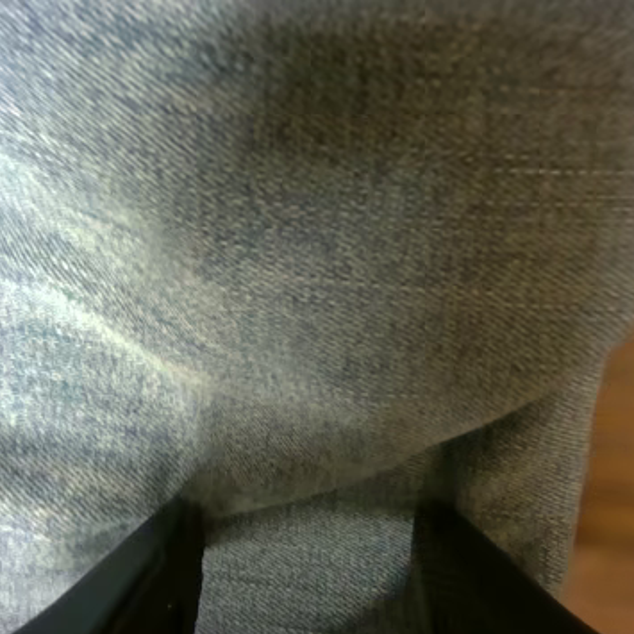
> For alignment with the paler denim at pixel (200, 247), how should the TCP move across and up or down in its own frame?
Left: 1.5 centimeters and up: 4.5 centimeters.
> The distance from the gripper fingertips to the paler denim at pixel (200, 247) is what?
4.9 centimeters.
